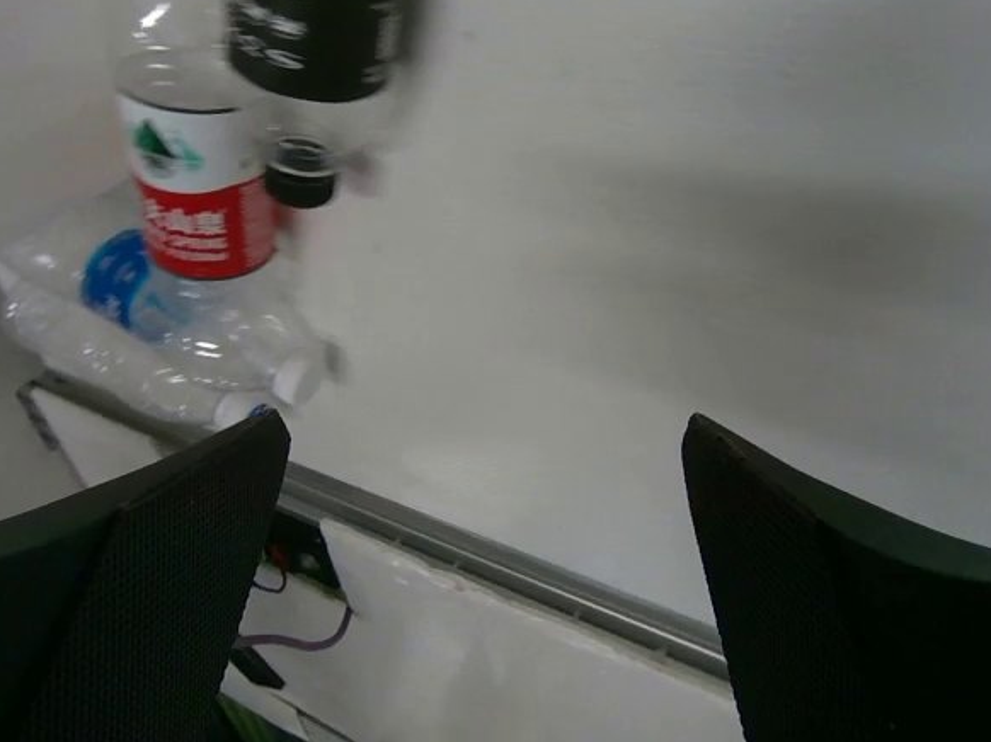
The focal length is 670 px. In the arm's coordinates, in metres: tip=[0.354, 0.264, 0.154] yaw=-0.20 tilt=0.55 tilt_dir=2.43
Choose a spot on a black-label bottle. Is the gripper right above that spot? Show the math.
Black-label bottle: pixel (324, 29)
Going straight down, the gripper lands at: (672, 198)
Gap right in the image ≈ -0.112 m
Gap up in the image ≈ 0.056 m
Image right, in the arm's axes = (cos(yaw), sin(yaw)) = (cos(-0.20), sin(-0.20)) = (0.980, -0.199)
Image up, in the arm's axes = (-sin(yaw), cos(yaw)) = (0.199, 0.980)
Move = gap right × image right + gap up × image up = -0.112 × (0.980, -0.199) + 0.056 × (0.199, 0.980) = (-0.099, 0.077) m
Goal = tip + move = (0.354, 0.264) + (-0.099, 0.077) = (0.255, 0.341) m
Distance to move = √((-0.099)² + 0.077²) = 0.125 m
Lined up (within 0.02 m)? 0.125 ≥ 0.02, so no
